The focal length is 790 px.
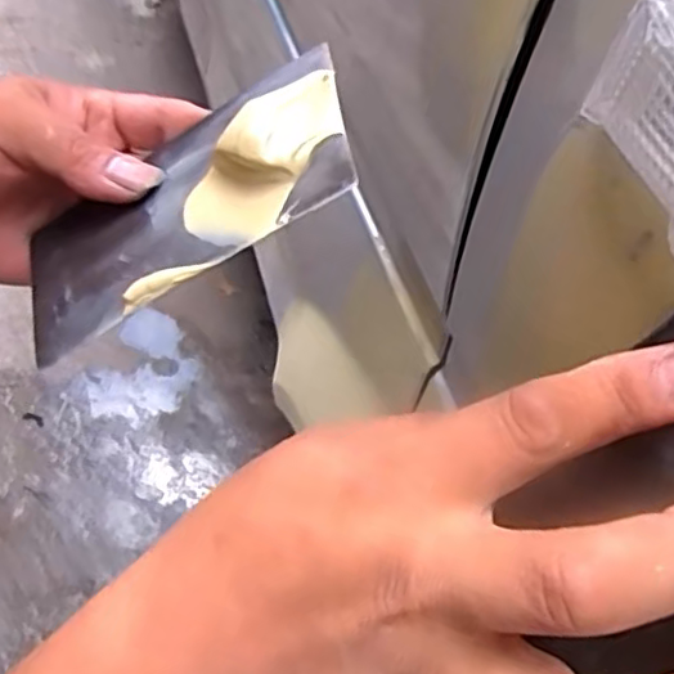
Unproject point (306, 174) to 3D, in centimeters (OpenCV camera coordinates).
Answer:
(-1.0, -5.3, 25.9)

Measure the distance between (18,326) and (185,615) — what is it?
1.47m

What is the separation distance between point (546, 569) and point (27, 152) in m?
0.23

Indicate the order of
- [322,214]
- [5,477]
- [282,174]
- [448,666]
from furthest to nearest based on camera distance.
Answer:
[5,477] → [322,214] → [282,174] → [448,666]

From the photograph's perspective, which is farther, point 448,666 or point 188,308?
point 188,308

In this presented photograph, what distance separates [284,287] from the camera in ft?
2.55

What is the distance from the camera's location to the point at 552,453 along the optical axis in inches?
7.45

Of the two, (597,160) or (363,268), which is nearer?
(597,160)

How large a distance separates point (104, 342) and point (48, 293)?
1.23 metres

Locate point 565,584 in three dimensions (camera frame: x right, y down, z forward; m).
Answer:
(0.045, 0.048, 0.157)

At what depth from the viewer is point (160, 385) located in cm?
144.4

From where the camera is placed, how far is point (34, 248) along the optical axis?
1.014 feet

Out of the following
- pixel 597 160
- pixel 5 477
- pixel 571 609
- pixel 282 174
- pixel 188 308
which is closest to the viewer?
pixel 571 609

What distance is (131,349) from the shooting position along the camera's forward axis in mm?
1477

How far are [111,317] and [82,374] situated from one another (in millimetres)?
1232

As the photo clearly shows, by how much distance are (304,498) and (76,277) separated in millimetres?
143

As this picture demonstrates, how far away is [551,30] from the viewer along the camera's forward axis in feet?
0.81

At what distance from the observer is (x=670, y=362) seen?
19.1 cm

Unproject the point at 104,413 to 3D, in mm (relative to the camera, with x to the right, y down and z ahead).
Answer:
(-413, 136, 1404)

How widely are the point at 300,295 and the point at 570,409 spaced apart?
1.928 ft

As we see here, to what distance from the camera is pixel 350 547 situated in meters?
0.18

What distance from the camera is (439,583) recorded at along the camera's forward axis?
17.6cm

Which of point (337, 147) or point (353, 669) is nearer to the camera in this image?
point (353, 669)
